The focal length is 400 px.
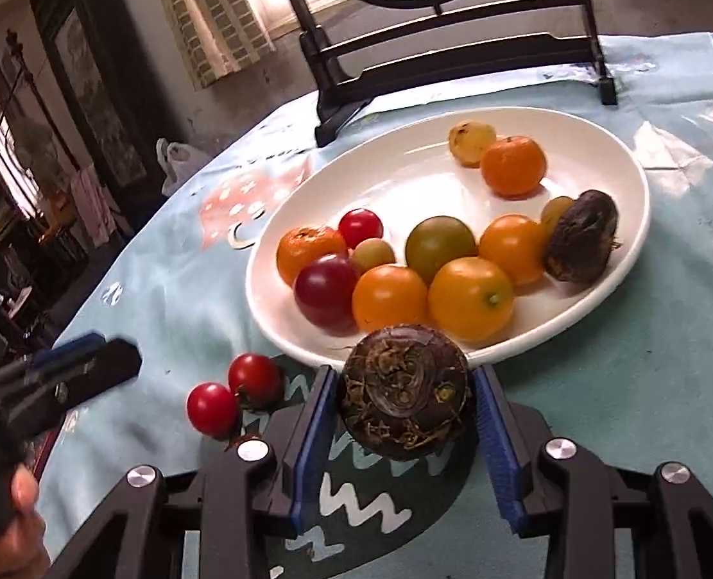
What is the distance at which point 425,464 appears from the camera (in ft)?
0.51

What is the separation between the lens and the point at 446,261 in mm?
185

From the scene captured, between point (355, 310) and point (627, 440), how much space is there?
5.31 inches

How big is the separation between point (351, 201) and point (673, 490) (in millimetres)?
297

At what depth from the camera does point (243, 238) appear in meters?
0.37

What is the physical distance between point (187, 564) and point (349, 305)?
0.17 metres

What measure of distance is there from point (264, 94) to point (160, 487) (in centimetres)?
143.0

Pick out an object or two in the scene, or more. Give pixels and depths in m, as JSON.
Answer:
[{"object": "white plate", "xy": [414, 165], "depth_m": 0.318}, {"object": "brown corm", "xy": [405, 390], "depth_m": 0.110}]

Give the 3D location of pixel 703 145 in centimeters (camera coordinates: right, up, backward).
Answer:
(24.9, 10.6, -19.0)

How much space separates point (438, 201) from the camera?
275mm

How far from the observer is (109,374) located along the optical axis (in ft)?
0.42

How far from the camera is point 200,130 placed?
1.49 metres

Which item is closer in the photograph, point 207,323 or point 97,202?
point 207,323

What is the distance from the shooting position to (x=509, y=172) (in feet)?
0.75

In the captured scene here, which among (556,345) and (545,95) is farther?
(545,95)

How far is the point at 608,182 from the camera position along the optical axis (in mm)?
200

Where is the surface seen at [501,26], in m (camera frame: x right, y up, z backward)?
(0.356, 0.688, -0.810)

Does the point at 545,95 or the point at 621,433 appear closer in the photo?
the point at 621,433
